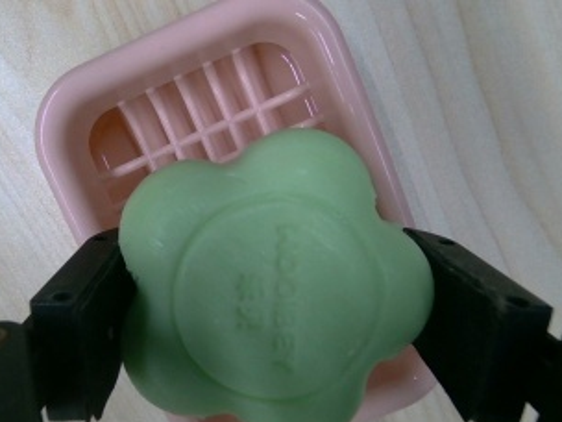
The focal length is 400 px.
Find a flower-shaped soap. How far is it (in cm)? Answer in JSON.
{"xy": [285, 287], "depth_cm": 6.8}
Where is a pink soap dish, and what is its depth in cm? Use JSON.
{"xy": [243, 73], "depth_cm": 11.6}
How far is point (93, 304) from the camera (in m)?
0.068
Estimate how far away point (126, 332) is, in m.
0.079
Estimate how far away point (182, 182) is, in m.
0.072
